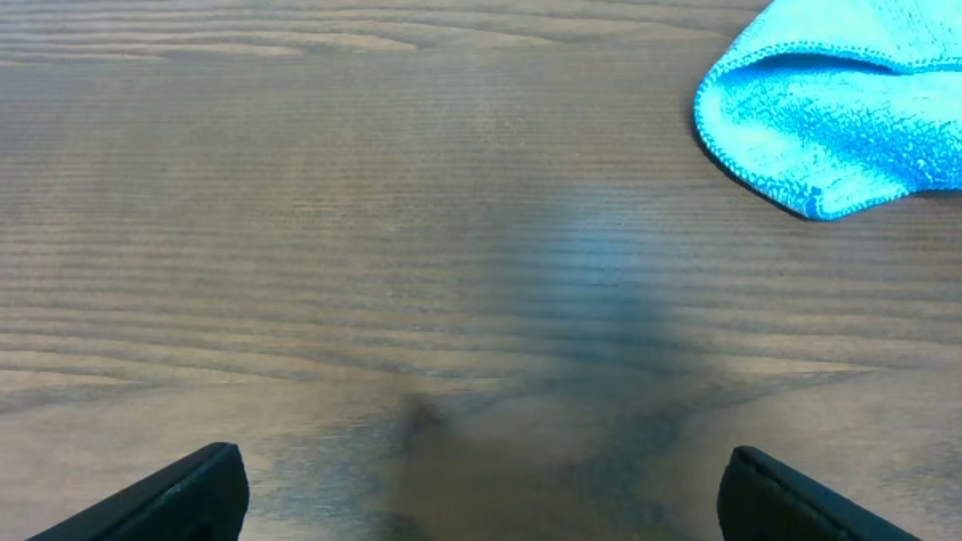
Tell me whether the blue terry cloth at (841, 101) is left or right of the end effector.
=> Easy: right.
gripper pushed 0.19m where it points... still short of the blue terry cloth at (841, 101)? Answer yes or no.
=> no
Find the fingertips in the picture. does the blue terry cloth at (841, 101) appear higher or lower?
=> In the picture, the blue terry cloth at (841, 101) appears higher than the fingertips.
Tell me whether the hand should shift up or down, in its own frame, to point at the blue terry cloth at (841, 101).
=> Shift up.
